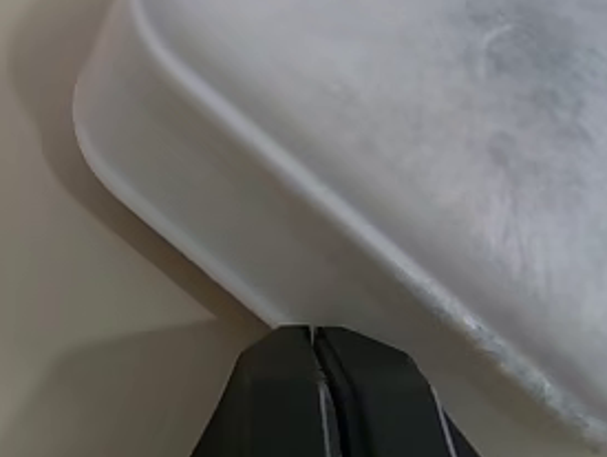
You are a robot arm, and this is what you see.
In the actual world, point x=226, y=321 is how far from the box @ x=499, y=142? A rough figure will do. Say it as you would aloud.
Four centimetres.
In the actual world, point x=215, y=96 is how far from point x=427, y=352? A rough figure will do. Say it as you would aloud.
Three centimetres.
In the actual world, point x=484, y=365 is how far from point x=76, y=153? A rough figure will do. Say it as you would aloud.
Six centimetres.
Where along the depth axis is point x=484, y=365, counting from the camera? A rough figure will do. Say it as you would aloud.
Nine centimetres.
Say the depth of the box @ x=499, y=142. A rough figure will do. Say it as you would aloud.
Ten centimetres.
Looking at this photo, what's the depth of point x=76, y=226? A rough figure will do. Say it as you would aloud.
Ten centimetres.
